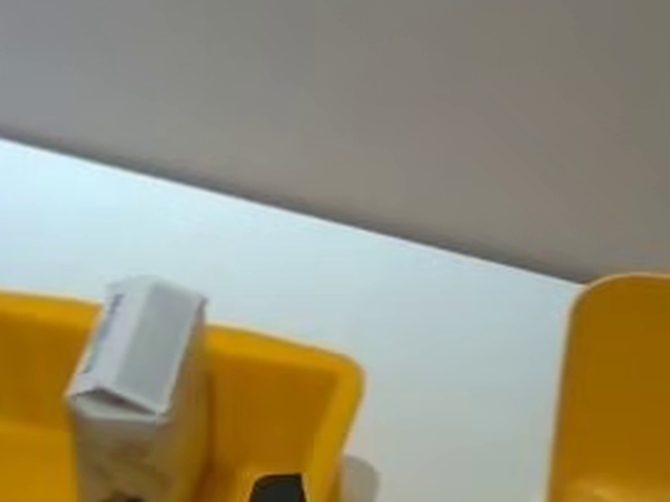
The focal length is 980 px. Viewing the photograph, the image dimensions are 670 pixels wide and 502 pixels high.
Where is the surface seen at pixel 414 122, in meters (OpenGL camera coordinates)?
(0.044, 0.069, -0.535)

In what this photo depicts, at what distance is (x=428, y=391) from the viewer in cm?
47.1

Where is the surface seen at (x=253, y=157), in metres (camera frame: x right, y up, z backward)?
(-0.045, 0.053, -0.587)

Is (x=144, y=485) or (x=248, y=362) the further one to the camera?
(x=248, y=362)

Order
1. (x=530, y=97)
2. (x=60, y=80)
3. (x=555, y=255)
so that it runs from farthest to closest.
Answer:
(x=60, y=80) → (x=555, y=255) → (x=530, y=97)

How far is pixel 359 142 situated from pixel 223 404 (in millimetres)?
202

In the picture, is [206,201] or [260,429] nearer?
[260,429]

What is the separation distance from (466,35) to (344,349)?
0.554 feet

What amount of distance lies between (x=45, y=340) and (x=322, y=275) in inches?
6.64

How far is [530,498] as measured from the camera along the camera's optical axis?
16.56 inches

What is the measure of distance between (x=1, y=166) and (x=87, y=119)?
5.6cm

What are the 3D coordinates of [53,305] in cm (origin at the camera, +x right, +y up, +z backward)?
(-11.2, -2.3, -41.0)

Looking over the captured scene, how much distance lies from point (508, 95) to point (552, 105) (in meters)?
0.024

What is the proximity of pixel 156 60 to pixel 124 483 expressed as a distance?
0.297m

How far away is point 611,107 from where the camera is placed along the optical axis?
1.601 ft

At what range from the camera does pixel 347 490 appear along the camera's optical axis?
424mm

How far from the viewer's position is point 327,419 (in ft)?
1.188

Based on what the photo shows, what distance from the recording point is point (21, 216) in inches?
22.48

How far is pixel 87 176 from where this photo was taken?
602 millimetres

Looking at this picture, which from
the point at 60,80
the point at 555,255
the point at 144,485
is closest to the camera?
the point at 144,485

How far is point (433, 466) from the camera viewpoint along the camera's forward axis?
0.435 m

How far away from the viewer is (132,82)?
1.923ft

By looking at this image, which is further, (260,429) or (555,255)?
(555,255)
